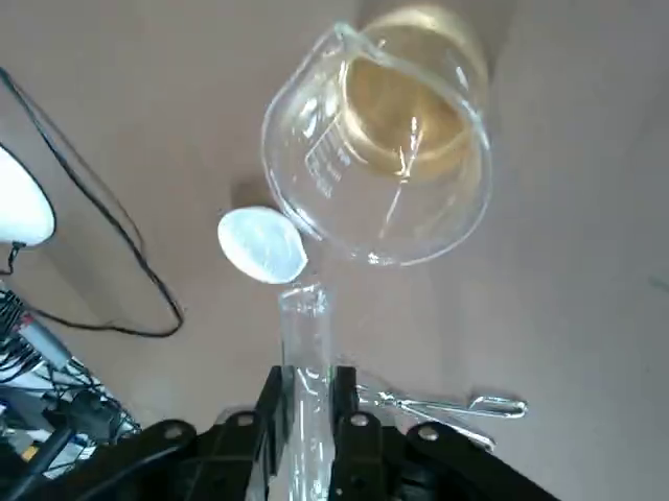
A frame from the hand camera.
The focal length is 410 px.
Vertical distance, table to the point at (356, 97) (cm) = 2.1
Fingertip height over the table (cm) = 13.9
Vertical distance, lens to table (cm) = 21.2
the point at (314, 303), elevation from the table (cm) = 11.9
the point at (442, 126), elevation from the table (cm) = 1.9
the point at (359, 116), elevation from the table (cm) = 2.3
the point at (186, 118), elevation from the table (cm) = 0.0
